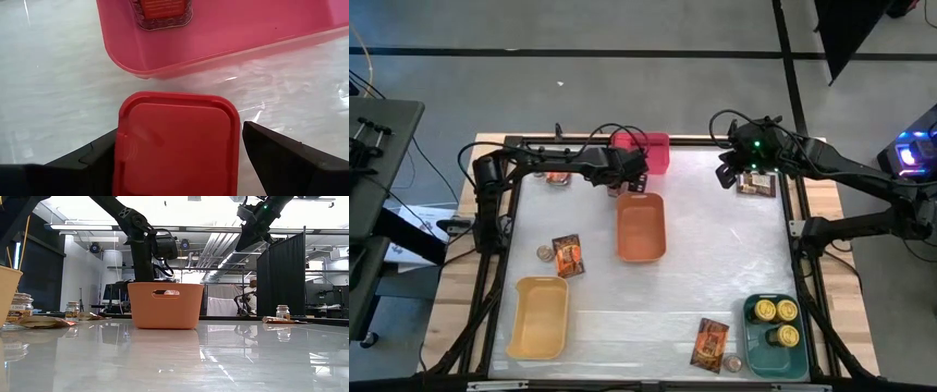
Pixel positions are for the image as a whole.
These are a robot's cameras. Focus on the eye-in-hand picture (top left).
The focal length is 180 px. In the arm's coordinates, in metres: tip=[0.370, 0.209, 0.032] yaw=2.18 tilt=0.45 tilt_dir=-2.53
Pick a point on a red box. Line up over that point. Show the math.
Red box: at (177, 144)
Going straight down, the gripper lands at: (192, 130)
Error right in the image ≈ -0.009 m
Error up in the image ≈ -0.002 m
Image right, in the arm's axes = (cos(yaw), sin(yaw)) = (cos(2.18), sin(2.18)) = (-0.572, 0.820)
Image up, in the arm's axes = (-sin(yaw), cos(yaw)) = (-0.820, -0.572)
Move = error right × image right + error up × image up = -0.009 × (-0.572, 0.820) + (-0.002) × (-0.820, -0.572) = (0.007, -0.006) m
New position = tip + move = (0.370, 0.209) + (0.007, -0.006) = (0.377, 0.203) m
Distance to move = √(0.007² + (-0.006)²) = 0.009 m
Lined up already (within 0.02 m)? 0.009 < 0.02, so yes
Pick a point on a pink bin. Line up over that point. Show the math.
Pink bin: at (229, 37)
Going straight down, the gripper lands at: (192, 130)
Error right in the image ≈ 0.037 m
Error up in the image ≈ 0.077 m
Image right, in the arm's axes = (cos(yaw), sin(yaw)) = (cos(2.18), sin(2.18)) = (-0.572, 0.820)
Image up, in the arm's axes = (-sin(yaw), cos(yaw)) = (-0.820, -0.572)
Move = error right × image right + error up × image up = 0.037 × (-0.572, 0.820) + 0.077 × (-0.820, -0.572) = (-0.084, -0.014) m
New position = tip + move = (0.370, 0.209) + (-0.084, -0.014) = (0.286, 0.195) m
Distance to move = √((-0.084)² + (-0.014)²) = 0.085 m
Lined up already (within 0.02 m)? 0.085 ≥ 0.02, so no
